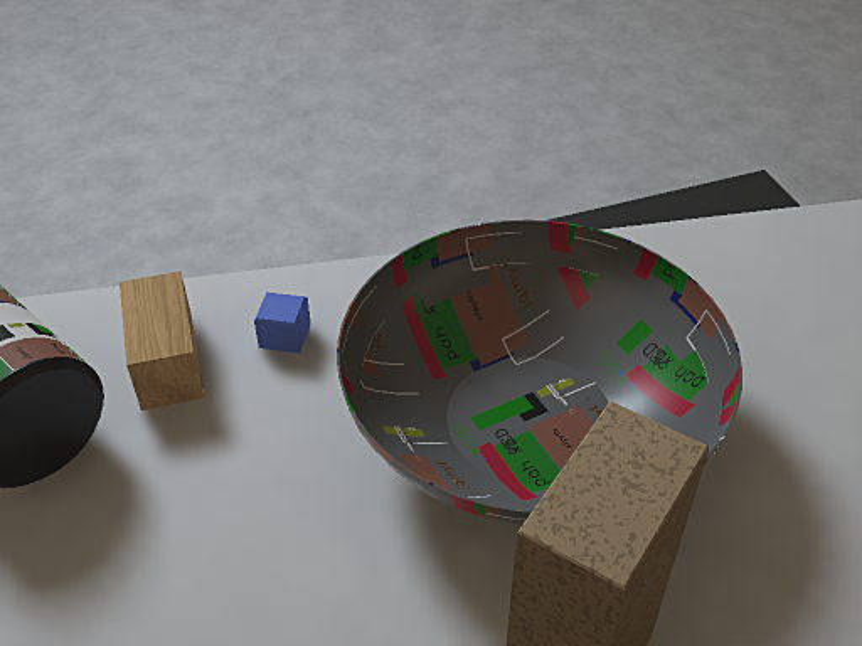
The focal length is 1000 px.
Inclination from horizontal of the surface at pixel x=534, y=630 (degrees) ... 90 deg
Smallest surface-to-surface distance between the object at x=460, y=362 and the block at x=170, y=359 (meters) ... 0.081 m
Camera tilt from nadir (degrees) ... 45 deg
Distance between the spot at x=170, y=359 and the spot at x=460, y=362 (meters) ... 0.154 m
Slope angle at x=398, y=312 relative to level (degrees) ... 48 deg
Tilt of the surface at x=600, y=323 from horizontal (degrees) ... 35 deg
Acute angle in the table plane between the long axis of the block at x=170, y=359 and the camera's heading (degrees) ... 15 deg
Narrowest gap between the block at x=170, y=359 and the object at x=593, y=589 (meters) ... 0.223 m
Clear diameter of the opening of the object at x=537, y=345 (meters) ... 0.193 m
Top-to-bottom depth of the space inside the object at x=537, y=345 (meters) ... 0.054 m
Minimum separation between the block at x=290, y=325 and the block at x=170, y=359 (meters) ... 0.034 m
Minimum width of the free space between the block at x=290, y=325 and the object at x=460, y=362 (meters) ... 0.047 m
